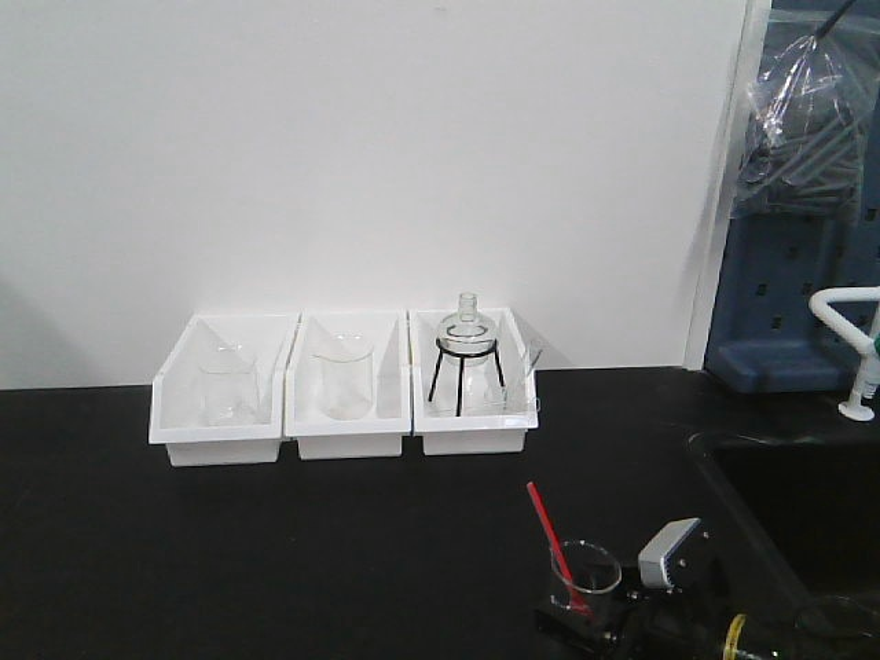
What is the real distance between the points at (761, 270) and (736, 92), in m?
0.263
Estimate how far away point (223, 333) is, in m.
0.998
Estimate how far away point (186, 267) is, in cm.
96.9
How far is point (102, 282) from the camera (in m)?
0.973
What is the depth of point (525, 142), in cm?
93.0
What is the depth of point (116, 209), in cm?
93.0
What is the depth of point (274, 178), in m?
0.925
